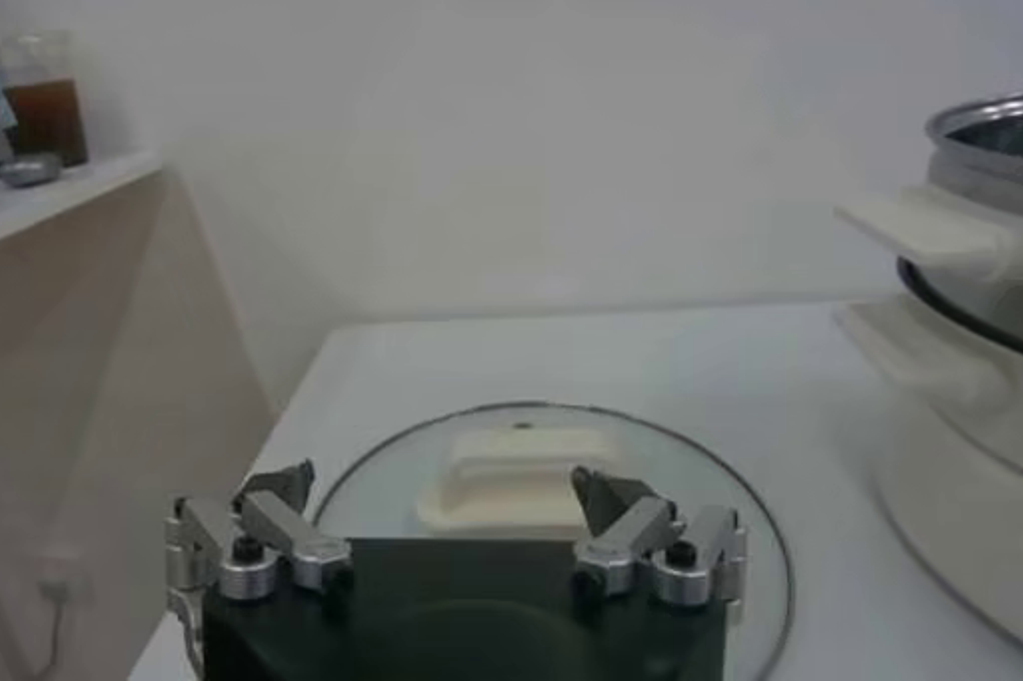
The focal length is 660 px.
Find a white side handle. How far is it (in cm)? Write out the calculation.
Location: (918, 358)
Edges: (852, 304), (990, 410)
Size in the image = sqrt((990 - 852)**2 + (410 - 304)**2) = 174 px
True size ~ 8.4 cm
Depth = focal length * true size / size in the image = 660 * 8.4 / 174 = 31.9 cm
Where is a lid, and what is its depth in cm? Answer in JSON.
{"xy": [370, 500], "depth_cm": 45.6}
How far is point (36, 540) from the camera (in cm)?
94.3
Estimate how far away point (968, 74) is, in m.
0.564
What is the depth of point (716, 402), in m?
0.511
